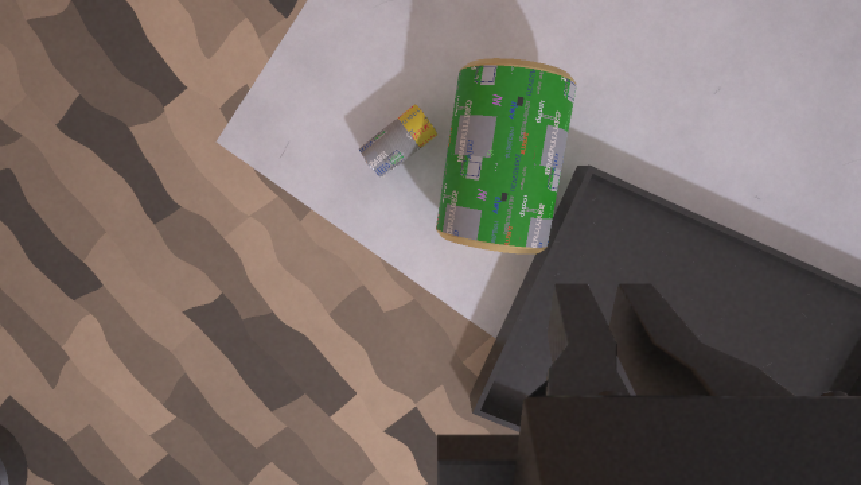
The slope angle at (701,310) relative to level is 0°.
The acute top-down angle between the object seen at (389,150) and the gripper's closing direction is 37°.
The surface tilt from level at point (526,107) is 3°.
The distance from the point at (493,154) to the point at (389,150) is 3 inches.
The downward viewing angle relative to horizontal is 82°.
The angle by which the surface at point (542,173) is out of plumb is 58°.
